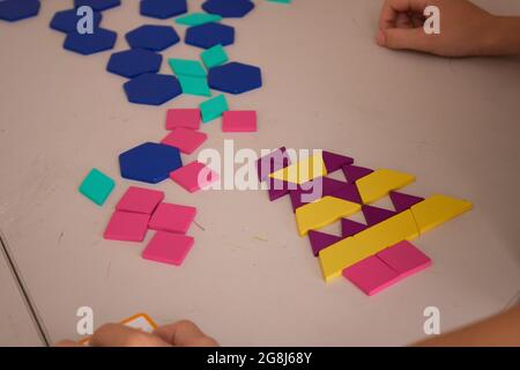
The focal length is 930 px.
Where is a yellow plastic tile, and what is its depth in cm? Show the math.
Location: (324, 213)
Endpoints: (296, 222), (357, 204)
Size in the image = √((357 - 296)² + (222 - 204)²) = 64 px
Physical size ≈ 4.5 cm
Distance from the camera = focal length × physical size / size in the image = 930 × 4.5 / 64 = 65.4 cm
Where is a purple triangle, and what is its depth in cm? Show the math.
Location: (403, 200)
Endpoints: (392, 200), (422, 200)
Size in the image = 422 - 392 = 30 px
Physical size ≈ 2.2 cm
Distance from the camera = focal length × physical size / size in the image = 930 × 2.2 / 30 = 68.2 cm
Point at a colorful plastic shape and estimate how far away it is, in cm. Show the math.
Location: (149, 162)
Endpoints: (119, 165), (179, 158)
Size in the image = √((179 - 119)² + (165 - 158)²) = 60 px
Physical size ≈ 4.6 cm
Distance from the camera = focal length × physical size / size in the image = 930 × 4.6 / 60 = 71.3 cm
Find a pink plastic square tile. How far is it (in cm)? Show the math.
Location: (371, 275)
Endpoints: (343, 273), (400, 278)
Size in the image = √((400 - 343)² + (278 - 273)²) = 57 px
Physical size ≈ 3.8 cm
Distance from the camera = focal length × physical size / size in the image = 930 × 3.8 / 57 = 62.0 cm
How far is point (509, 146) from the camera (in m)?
0.716
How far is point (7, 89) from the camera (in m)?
0.791
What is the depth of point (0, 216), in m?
0.668
